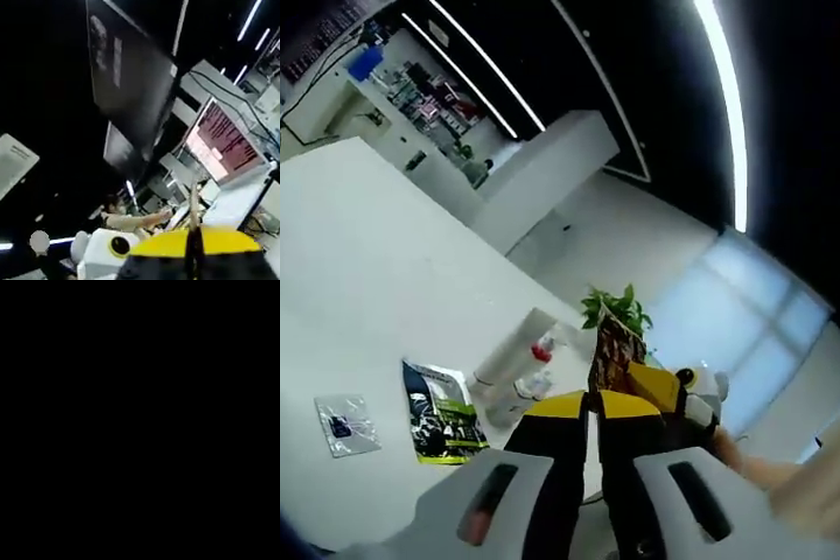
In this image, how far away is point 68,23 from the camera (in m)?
2.100

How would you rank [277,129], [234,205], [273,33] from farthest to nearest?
[273,33] → [277,129] → [234,205]

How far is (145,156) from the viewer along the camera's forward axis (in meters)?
0.990

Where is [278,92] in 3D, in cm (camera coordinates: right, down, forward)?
(213.3, -71.8, 339.3)

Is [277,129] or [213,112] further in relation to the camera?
[277,129]

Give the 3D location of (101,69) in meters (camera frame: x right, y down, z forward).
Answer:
(-0.131, -0.224, 0.781)

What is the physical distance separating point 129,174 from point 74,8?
5.065 feet

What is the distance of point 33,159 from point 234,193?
278.8 cm

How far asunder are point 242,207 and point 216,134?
227mm

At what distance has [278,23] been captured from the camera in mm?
4726

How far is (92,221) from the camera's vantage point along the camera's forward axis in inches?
203.28

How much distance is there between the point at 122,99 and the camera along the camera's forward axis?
0.797 meters

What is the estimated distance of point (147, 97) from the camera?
0.644m

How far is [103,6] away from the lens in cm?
52.7

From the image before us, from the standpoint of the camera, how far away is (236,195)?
2.115ft

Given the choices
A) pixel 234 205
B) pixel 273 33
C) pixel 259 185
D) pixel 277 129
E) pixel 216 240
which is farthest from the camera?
pixel 273 33

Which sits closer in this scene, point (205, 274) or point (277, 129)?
point (205, 274)

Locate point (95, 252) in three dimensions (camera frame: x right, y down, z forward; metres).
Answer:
(-0.051, 0.117, 0.242)

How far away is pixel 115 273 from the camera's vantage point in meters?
0.231

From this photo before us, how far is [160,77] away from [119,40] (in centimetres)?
15.2

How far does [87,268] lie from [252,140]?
0.482 m

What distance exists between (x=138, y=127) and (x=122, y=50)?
312mm

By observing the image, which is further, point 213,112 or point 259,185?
point 213,112
